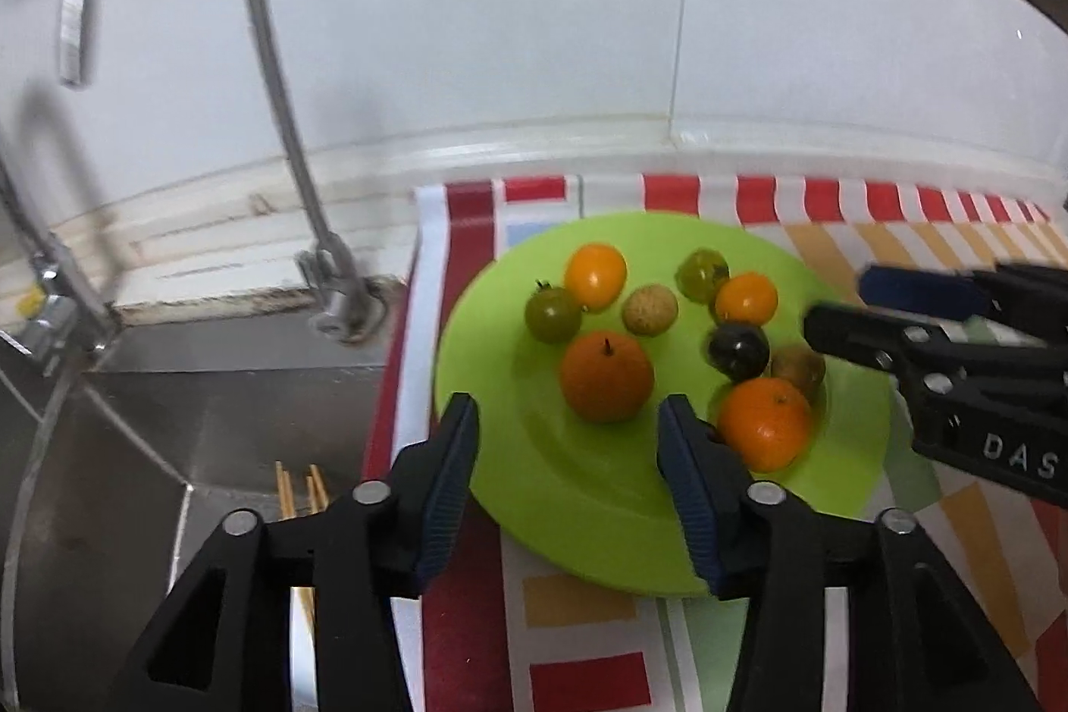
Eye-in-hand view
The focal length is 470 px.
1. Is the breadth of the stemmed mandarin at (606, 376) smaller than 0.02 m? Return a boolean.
False
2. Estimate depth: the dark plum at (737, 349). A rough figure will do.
20 cm.
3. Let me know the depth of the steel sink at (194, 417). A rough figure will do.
21 cm.
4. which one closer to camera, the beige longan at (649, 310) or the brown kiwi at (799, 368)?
The brown kiwi.
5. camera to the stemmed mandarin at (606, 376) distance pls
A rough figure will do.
18 cm.
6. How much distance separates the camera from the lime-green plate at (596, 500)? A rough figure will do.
17 cm.
